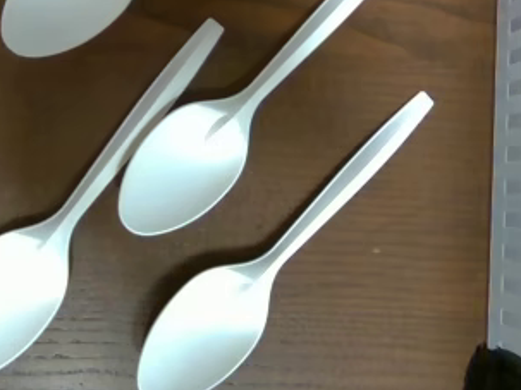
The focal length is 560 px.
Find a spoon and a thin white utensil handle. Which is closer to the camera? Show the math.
Spoon: pixel (184, 170), depth ≈ 21.2 cm
Thin white utensil handle: pixel (375, 153), depth ≈ 23.4 cm
Depths: 21.2 < 23.4
Answer: spoon
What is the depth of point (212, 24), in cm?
22.5
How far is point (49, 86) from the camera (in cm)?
21.6
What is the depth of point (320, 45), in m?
0.232
